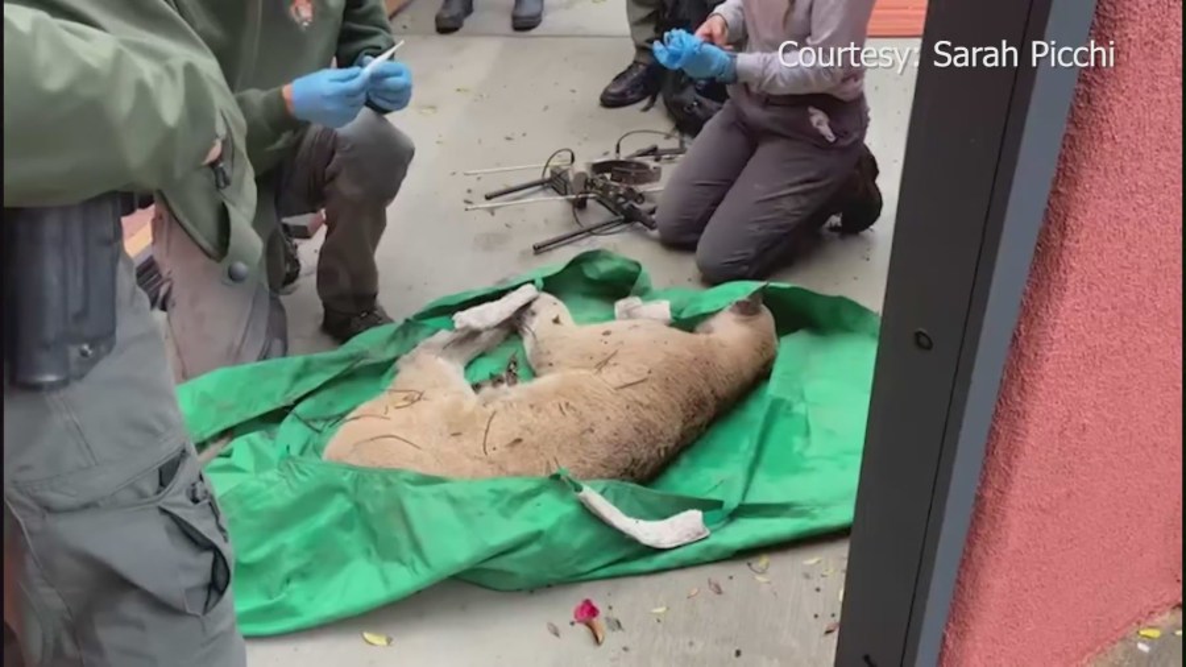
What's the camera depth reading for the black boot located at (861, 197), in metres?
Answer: The camera is separated from the black boot located at (861, 197) by 3.51 meters.
